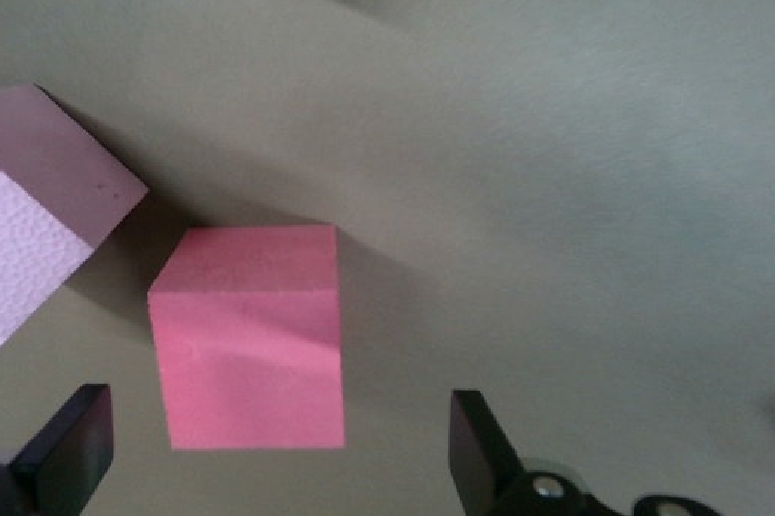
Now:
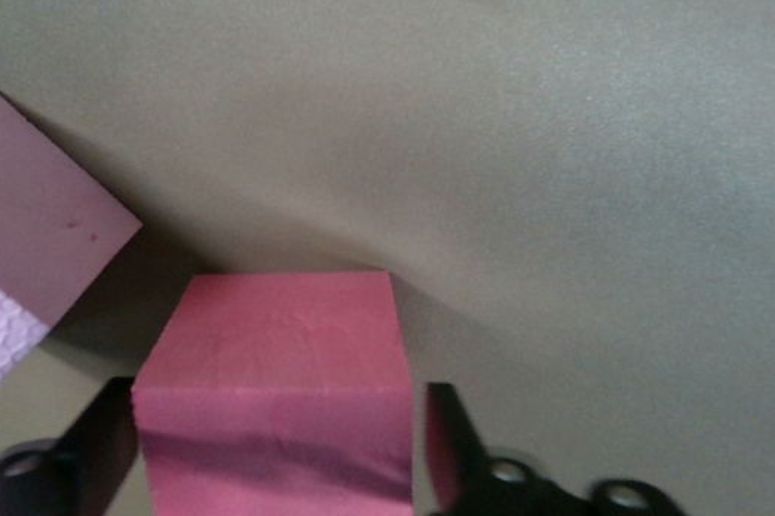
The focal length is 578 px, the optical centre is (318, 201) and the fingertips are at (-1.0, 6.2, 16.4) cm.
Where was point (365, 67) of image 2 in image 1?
[314, 73]
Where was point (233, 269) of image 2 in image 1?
[217, 223]
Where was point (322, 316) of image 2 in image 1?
[282, 253]
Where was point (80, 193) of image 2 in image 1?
[105, 165]
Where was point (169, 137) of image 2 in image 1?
[170, 124]
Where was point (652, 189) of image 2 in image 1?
[527, 162]
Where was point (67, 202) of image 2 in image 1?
[96, 171]
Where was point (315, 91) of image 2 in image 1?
[277, 90]
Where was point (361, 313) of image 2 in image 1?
[309, 251]
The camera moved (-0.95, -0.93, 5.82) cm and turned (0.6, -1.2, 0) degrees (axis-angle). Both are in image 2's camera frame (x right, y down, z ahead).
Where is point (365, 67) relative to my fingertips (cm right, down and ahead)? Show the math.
In image 1: (314, 73)
Lens distortion: small
Without the rotation = (314, 73) rotated by (-0.6, 1.2, 0) degrees = (326, 79)
Parallax in x = 326 - 365 = -39 px
Pixels from centre = 326 - 318 = 8 px
Depth = (focal length * move right - pixels from centre * move ahead) / parallax = (578 * (-0.95) - 8 * 5.82) / (-39) = (-549.1 - 46.56) / (-39) = -595.66 / (-39) = 15.3 cm
Right of the camera = (x - centre x) * depth / focal length = (365 - 318) * 15.3 / 578 = 1.2 cm
Down from the camera = (y - centre y) * depth / focal length = (67 - 201) * 15.3 / 578 = -3.5 cm
Offset = (right, down, depth) - fingertips = (1.2, -3.5, 15.3) - (-1.0, 6.2, 16.4) = (2.2, -9.7, -1.1) cm
Would closing now pinch that exact spot? no
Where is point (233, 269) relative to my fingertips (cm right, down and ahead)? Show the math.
In image 1: (217, 223)
Lens distortion: small
Without the rotation = (217, 223) rotated by (-0.6, 1.2, 0) degrees = (229, 229)
Parallax in y = 229 - 269 = -40 px
Pixels from centre = 229 - 201 = 28 px
Depth = (focal length * move down - pixels from centre * move ahead) / parallax = (578 * (-0.93) - 28 * 5.82) / (-40) = (-537.54 - 162.96) / (-40) = -700.5 / (-40) = 17.5 cm
Right of the camera = (x - centre x) * depth / focal length = (233 - 318) * 17.5 / 578 = -2.6 cm
Down from the camera = (y - centre y) * depth / focal length = (269 - 201) * 17.5 / 578 = 2.1 cm
Offset = (right, down, depth) - fingertips = (-2.6, 2.1, 17.5) - (-1.0, 6.2, 16.4) = (-1.6, -4.1, 1.1) cm
Would closing now pinch that exact spot? no
